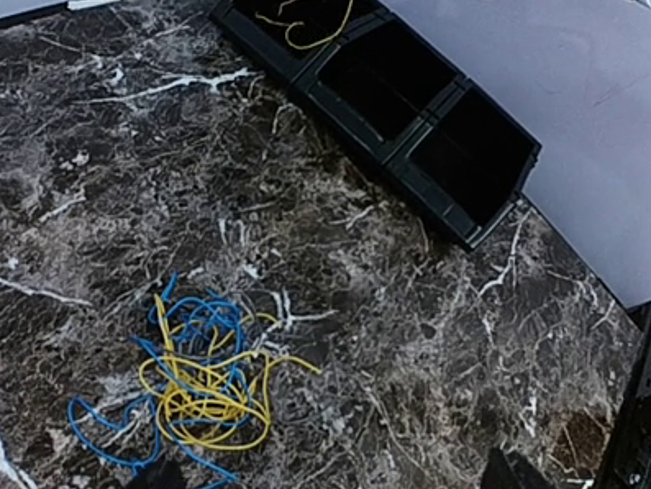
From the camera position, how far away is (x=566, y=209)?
0.747 m

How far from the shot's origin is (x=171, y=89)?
0.503 m

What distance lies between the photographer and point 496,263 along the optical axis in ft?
1.953

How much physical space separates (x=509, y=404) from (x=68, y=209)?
41.7 cm

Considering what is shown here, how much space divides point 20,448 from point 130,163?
243 mm

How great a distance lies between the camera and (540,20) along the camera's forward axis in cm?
64.7

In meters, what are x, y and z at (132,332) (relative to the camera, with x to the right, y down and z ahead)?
(-0.132, 0.062, 0.369)

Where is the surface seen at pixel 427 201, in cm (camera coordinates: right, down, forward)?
(9.8, -4.1, 53.5)

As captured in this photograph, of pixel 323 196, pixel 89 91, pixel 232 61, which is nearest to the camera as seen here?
pixel 89 91

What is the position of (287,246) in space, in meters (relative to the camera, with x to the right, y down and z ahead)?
(-0.032, 0.002, 0.474)

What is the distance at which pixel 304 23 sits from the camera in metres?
0.618

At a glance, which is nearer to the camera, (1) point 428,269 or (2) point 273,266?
(2) point 273,266

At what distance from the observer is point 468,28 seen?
71.2cm

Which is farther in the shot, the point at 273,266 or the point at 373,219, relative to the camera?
the point at 373,219

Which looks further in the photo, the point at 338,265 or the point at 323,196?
the point at 323,196

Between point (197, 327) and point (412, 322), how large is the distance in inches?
7.72

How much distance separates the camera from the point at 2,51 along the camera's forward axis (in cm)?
42.7

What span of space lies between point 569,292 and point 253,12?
493mm

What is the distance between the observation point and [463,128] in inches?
25.00

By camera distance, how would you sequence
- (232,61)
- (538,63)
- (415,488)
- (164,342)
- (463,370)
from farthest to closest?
1. (538,63)
2. (232,61)
3. (463,370)
4. (415,488)
5. (164,342)

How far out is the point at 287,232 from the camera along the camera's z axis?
0.482m

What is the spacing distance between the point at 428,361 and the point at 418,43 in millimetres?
363

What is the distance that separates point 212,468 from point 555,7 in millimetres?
640
